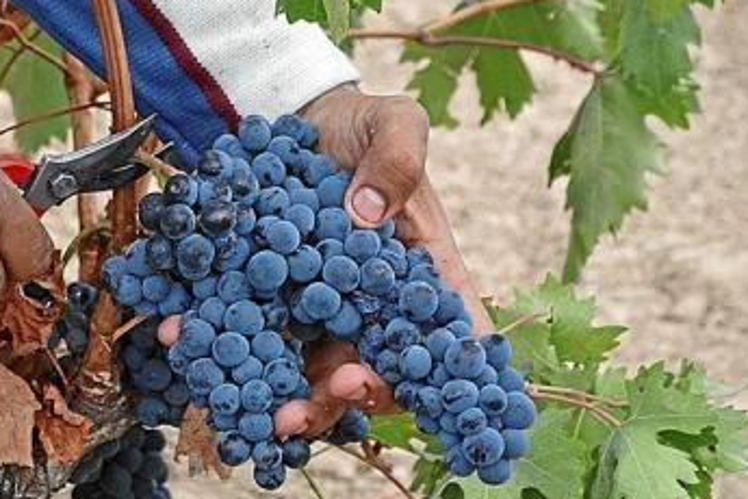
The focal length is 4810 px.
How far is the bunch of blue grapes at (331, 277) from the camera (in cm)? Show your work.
Edge pixels: (203, 152), (504, 483)
Actual span ≈ 17.0 cm
Span in pixels = sqrt((504 - 203)^2 + (483 - 152)^2) = 447 px
Depth = focal length * actual span / span in pixels = 4810 * 17.0 / 447 = 182.9 cm
